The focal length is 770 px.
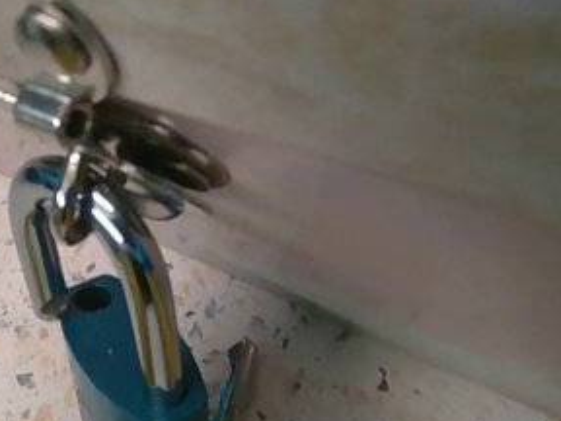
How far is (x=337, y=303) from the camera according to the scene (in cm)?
9.9

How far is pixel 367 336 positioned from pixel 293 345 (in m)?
0.01

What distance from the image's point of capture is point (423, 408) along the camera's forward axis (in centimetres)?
10.6

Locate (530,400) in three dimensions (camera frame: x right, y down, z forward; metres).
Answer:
(0.031, 0.024, 0.099)

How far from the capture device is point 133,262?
0.07 meters

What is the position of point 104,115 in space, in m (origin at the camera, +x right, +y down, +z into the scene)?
(-0.014, -0.008, 0.061)

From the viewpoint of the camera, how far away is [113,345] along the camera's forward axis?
0.262ft

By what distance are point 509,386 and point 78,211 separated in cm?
6.1

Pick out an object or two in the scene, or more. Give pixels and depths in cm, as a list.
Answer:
- key [230, 382]: 11.2 cm

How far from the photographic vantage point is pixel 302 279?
0.10 metres

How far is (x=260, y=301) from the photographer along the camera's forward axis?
4.56 inches

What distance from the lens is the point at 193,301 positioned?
11.8cm

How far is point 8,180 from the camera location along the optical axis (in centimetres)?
13.5
